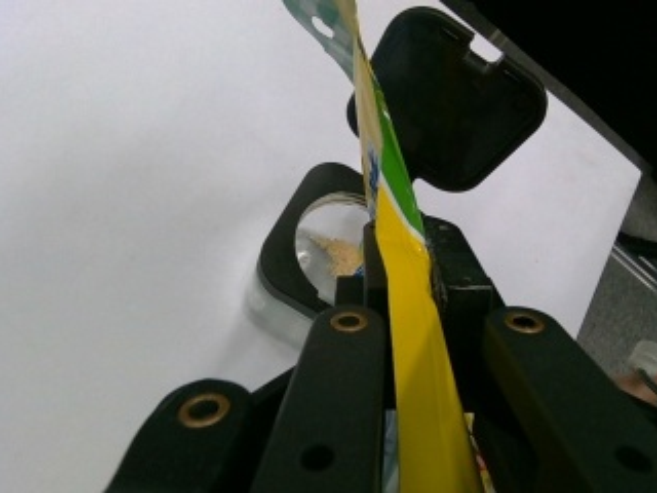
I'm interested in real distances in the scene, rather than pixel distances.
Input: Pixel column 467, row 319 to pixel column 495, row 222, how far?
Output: 28.0 centimetres.
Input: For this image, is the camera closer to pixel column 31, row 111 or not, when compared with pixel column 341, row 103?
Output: Yes.
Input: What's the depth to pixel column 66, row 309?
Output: 24.3 centimetres.
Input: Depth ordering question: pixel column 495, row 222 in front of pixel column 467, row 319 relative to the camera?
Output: No.
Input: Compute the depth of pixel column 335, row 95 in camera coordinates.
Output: 33.8 centimetres.
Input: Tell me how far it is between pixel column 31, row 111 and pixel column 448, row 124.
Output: 24.3 centimetres.
